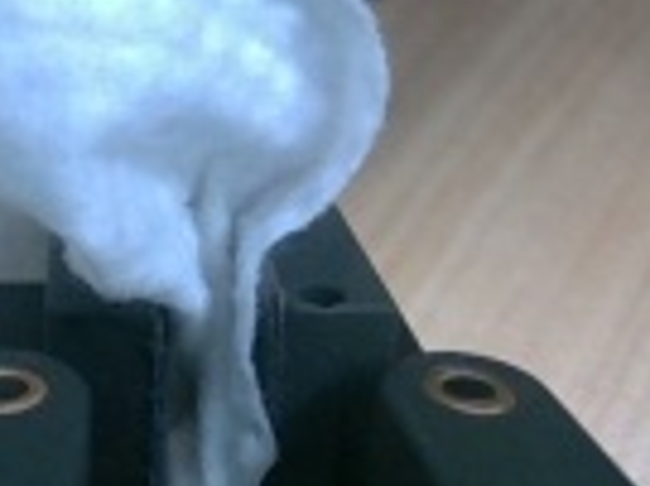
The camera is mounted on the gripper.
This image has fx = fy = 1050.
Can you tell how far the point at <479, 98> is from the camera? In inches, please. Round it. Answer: 8 in
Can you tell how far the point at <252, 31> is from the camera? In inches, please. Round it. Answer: 3 in
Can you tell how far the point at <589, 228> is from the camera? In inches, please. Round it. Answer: 7 in
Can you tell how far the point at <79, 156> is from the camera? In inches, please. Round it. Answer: 3 in
